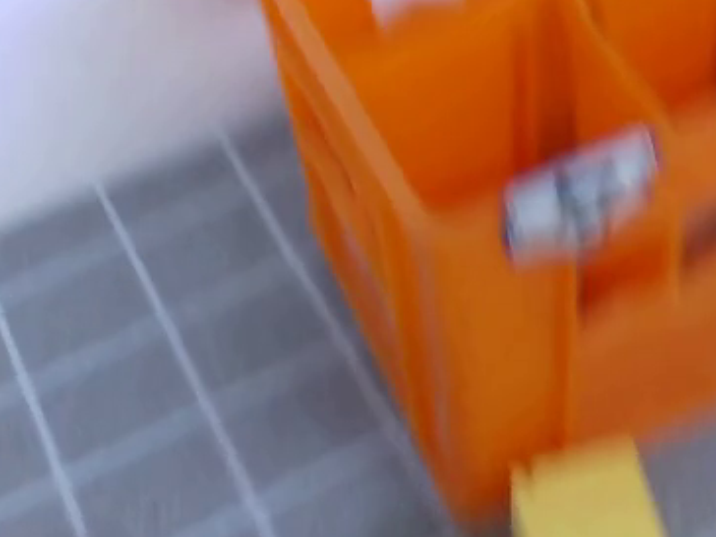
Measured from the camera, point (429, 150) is 0.381m away.
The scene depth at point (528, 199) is 0.268m.
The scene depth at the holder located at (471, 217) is 0.272m.
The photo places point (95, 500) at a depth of 0.386m.
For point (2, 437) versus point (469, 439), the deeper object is point (2, 437).
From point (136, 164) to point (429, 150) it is 0.139m.
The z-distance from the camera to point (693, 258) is 0.324m.
